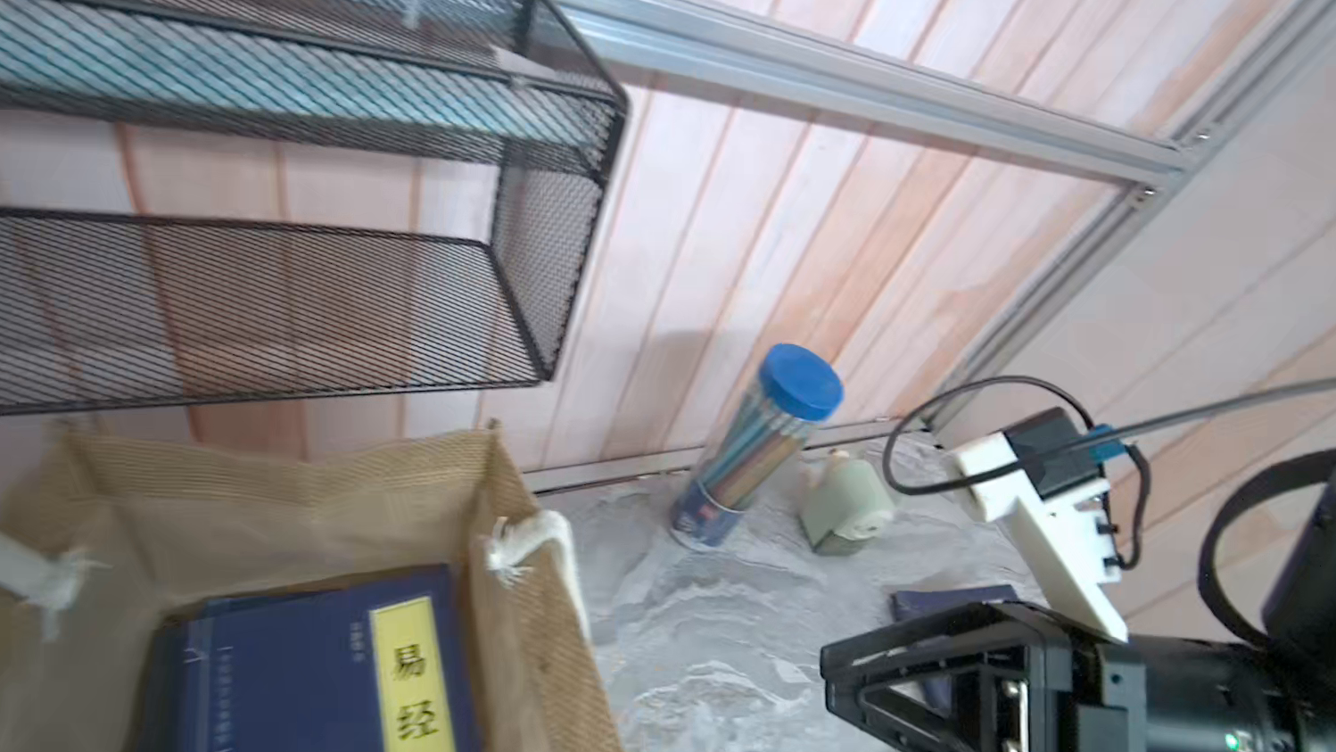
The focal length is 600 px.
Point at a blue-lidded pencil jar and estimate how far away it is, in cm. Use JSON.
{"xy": [791, 398], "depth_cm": 44.1}
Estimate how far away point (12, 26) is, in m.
0.151
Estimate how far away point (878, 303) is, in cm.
65.3
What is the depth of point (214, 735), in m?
0.293
